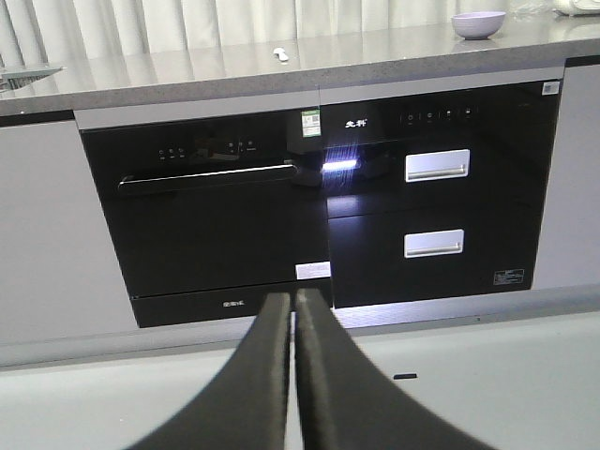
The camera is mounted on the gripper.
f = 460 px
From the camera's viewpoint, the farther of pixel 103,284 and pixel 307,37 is pixel 307,37.
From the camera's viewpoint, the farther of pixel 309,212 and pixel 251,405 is pixel 309,212.
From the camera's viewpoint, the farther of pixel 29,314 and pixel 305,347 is pixel 29,314.
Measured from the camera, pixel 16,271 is 4.2 ft away.
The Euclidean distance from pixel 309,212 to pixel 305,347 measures 3.8 ft.
